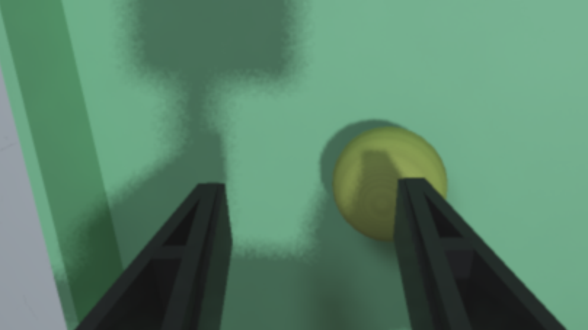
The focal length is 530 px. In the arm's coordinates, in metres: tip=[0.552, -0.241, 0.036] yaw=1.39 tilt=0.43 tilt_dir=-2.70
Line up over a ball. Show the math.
Ball: at (377, 176)
Spot straight below the gripper: (341, 163)
Offset right in the image ≈ 0.011 m
Offset up in the image ≈ -0.001 m
Image right, in the arm's axes = (cos(yaw), sin(yaw)) = (cos(1.39), sin(1.39)) = (0.180, 0.984)
Image up, in the arm's axes = (-sin(yaw), cos(yaw)) = (-0.984, 0.180)
Move = offset right × image right + offset up × image up = 0.011 × (0.180, 0.984) + (-0.001) × (-0.984, 0.180) = (0.003, 0.011) m
Goal = tip + move = (0.552, -0.241) + (0.003, 0.011) = (0.555, -0.230) m
Distance to move = √(0.003² + 0.011²) = 0.011 m
Lined up to begin with (within 0.02 m)? 0.011 < 0.02, so yes
